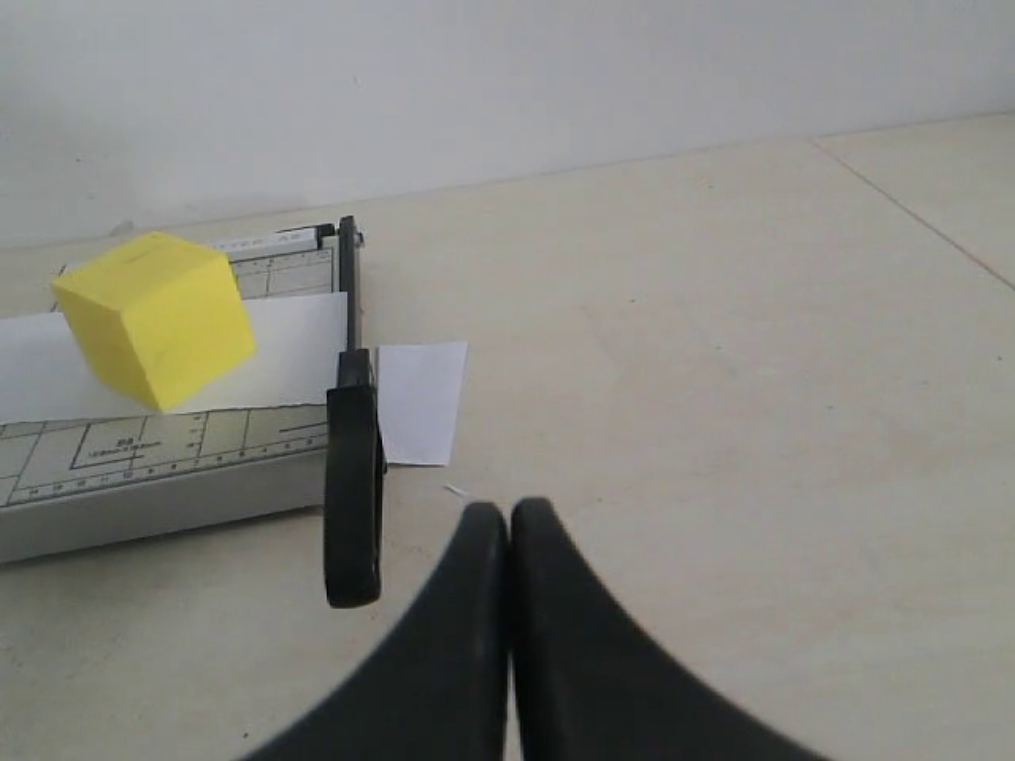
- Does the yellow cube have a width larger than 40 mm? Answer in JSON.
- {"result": true}
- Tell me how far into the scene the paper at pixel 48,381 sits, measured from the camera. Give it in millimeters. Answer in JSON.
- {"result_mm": 425}
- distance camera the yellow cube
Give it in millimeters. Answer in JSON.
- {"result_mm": 374}
